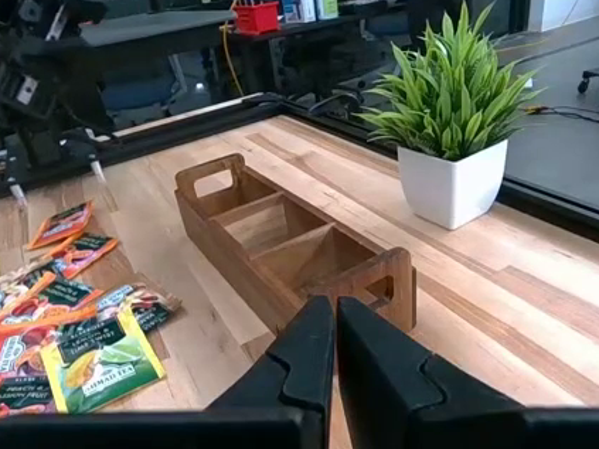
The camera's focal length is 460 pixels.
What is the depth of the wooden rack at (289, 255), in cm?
35.4
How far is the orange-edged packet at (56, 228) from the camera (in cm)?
48.3
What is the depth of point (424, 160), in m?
0.375
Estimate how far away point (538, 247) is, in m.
0.359
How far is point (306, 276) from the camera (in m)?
0.347
